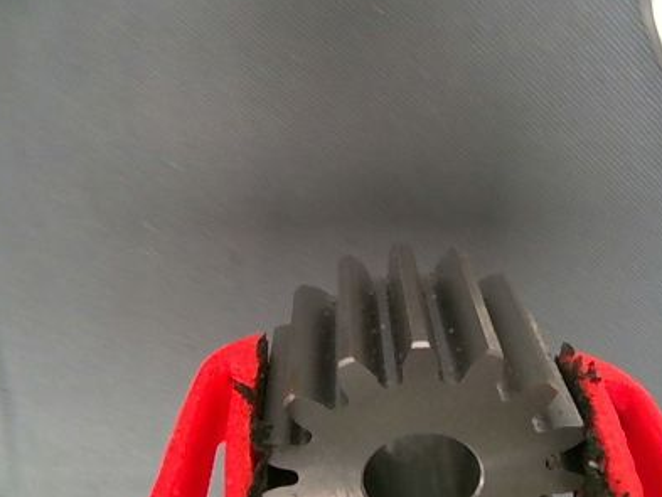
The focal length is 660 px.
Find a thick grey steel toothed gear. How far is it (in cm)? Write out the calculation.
Pixel: (423, 418)
Opposite edges: (265, 416), (578, 416)
Size in the image = 578 - 265 = 313 px
Real size ~ 3.9 cm
Depth = focal length * real size / size in the image = 660 * 3.9 / 313 = 8.2 cm
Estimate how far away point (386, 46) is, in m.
0.166
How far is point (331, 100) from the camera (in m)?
0.172
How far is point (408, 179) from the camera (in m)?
0.184
